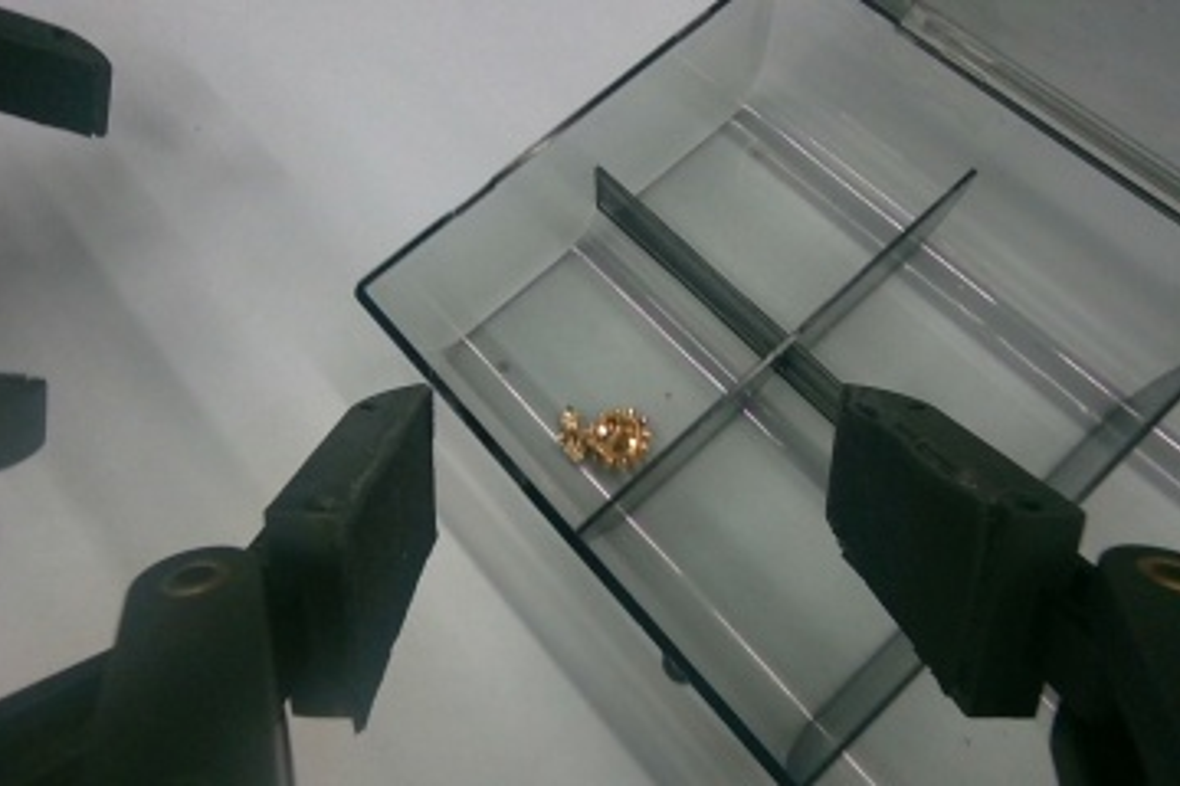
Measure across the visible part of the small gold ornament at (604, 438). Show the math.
True size ≈ 2.1 cm
Opposite edges: (558, 438), (650, 438)
Size in the image = 650 - 558 = 92 px
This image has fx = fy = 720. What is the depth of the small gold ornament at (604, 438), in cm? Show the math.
Depth = focal length · true size / size in the image = 720 · 2.1 / 92 = 16.4 cm
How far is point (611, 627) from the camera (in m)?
0.156
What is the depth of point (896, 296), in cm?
17.2
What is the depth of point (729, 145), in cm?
19.0
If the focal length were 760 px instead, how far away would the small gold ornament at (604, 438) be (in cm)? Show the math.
Depth = focal length · true size / size in the image = 760 · 2.1 / 92 = 17.3 cm
